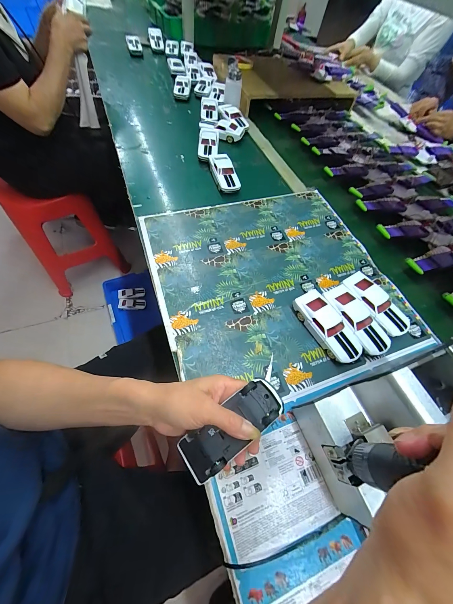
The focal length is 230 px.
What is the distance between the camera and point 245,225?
514 mm

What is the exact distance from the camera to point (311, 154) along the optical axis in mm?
678

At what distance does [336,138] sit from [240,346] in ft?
2.38

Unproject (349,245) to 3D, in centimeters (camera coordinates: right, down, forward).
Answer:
(27.3, -12.6, 50.8)

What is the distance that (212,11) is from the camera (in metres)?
1.06

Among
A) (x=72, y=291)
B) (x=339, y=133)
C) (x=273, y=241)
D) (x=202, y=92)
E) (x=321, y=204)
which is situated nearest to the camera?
(x=273, y=241)

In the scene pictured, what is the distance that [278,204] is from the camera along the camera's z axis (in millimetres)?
557

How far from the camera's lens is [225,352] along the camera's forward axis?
364 millimetres

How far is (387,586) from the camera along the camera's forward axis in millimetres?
107

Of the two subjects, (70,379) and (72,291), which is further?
(72,291)

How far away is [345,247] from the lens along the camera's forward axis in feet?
1.65

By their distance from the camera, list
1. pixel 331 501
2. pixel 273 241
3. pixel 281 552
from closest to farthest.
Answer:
pixel 281 552 → pixel 331 501 → pixel 273 241

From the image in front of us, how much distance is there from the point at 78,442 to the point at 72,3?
4.283 ft

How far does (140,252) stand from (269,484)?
1.22 m

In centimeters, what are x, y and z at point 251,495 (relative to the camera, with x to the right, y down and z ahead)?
(3.1, 23.8, 28.1)

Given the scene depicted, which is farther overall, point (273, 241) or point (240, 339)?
point (273, 241)

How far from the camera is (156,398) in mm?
258

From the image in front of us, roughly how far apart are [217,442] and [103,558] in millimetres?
285

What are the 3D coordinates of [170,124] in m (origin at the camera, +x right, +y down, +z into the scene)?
(-0.179, -0.575, 0.740)

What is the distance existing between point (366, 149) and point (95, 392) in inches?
35.69

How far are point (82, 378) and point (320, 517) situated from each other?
13.61 inches

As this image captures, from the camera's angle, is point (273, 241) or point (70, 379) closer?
point (70, 379)

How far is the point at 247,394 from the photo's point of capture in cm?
27.7
